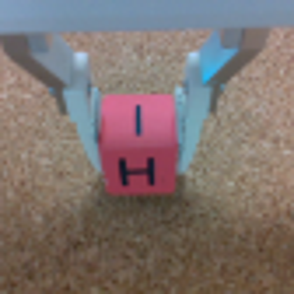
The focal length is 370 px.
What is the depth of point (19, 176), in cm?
20.1
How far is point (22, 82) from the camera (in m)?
0.243
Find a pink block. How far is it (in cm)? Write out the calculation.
Location: (138, 138)
Edge pixels: (99, 145), (176, 145)
Size in pixels = 176 - 99 = 77 px
Real size ≈ 3.5 cm
Distance from the camera = focal length * real size / size in pixels = 370 * 3.5 / 77 = 16.8 cm
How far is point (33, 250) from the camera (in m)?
0.179
